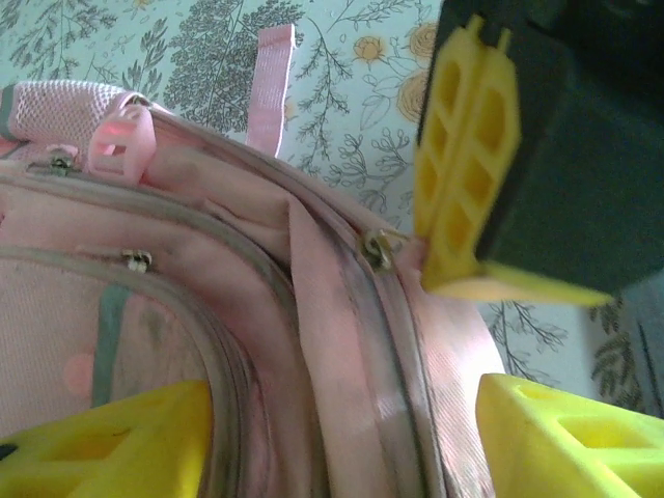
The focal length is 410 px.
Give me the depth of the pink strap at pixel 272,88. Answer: The camera is 26.7cm from the pink strap at pixel 272,88.
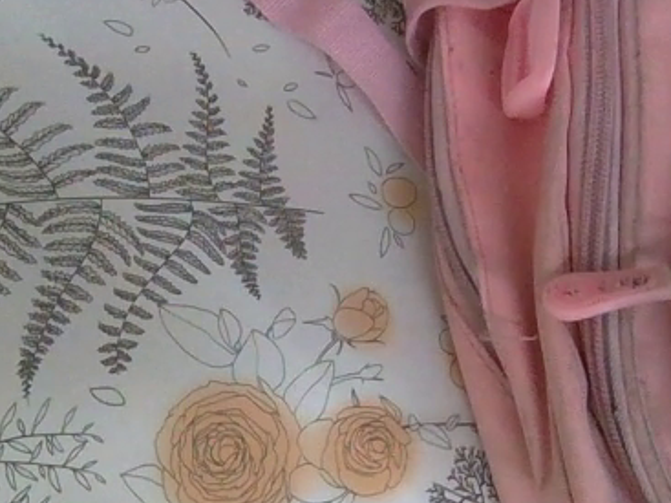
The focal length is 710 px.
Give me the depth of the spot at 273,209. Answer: The camera is 21.8cm from the spot at 273,209.
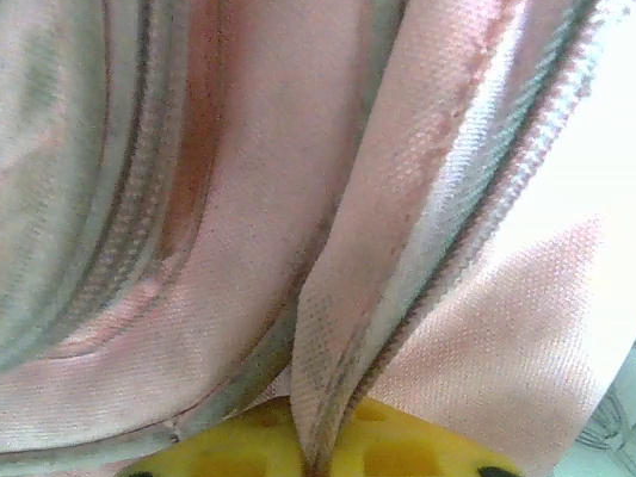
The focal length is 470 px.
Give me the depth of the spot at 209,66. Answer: The camera is 9.0cm from the spot at 209,66.
